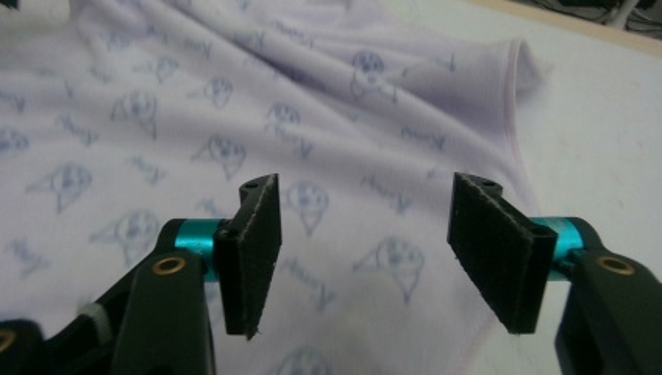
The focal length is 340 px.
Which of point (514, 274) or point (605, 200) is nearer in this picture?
point (514, 274)

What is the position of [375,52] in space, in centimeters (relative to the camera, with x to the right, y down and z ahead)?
(3.3, -9.8, 24.7)

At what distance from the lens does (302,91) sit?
223 mm

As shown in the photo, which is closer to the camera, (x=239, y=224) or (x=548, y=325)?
(x=239, y=224)

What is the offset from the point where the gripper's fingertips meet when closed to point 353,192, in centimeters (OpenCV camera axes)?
(0.3, -0.4, 6.1)

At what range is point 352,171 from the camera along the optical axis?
0.598ft

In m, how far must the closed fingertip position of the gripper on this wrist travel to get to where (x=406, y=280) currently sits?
0.053

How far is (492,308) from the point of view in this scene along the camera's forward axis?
82 millimetres

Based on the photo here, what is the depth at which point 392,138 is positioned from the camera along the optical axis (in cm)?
19.8

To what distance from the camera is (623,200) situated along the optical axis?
17.4 centimetres

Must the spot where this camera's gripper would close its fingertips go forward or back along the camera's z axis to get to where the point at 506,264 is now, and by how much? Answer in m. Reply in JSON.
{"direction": "back", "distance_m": 0.036}

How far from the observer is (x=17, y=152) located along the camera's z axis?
7.38 inches

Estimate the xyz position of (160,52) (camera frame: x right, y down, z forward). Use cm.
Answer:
(-12.6, -10.0, 25.0)

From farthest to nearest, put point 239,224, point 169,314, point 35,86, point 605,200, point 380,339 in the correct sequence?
point 35,86 > point 605,200 > point 380,339 > point 239,224 > point 169,314

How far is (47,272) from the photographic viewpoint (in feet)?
0.478

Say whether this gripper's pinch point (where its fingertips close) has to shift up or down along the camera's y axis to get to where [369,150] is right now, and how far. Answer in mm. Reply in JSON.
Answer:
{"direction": "up", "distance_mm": 27}

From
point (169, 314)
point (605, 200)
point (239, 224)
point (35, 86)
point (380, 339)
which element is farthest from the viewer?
point (35, 86)

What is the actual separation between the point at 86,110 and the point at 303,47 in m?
0.150

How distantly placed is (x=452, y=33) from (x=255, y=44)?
15.6 cm

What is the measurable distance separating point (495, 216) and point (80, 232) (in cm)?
17.5

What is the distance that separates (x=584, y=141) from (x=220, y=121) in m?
0.217

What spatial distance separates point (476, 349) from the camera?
0.425ft

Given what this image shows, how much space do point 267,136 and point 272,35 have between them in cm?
11.2

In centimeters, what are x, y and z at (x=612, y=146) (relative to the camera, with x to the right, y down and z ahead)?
(16.5, -2.4, 19.7)

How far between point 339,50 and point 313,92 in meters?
0.053

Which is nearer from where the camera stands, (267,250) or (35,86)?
(267,250)

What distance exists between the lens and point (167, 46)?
0.835 feet
